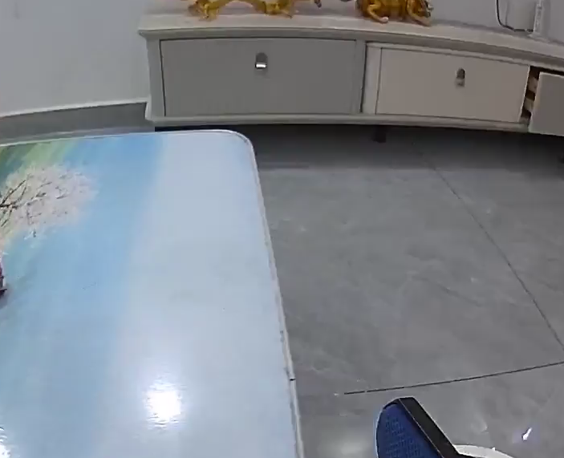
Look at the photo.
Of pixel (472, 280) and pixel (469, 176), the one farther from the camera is pixel (469, 176).
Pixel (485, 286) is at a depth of 106.0 centimetres.
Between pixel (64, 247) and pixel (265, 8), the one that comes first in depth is pixel (64, 247).
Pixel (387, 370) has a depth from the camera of 84.4 centimetres.
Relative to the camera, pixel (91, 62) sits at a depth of 154.8 centimetres.
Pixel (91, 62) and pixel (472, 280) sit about 136.5 centimetres from each other.
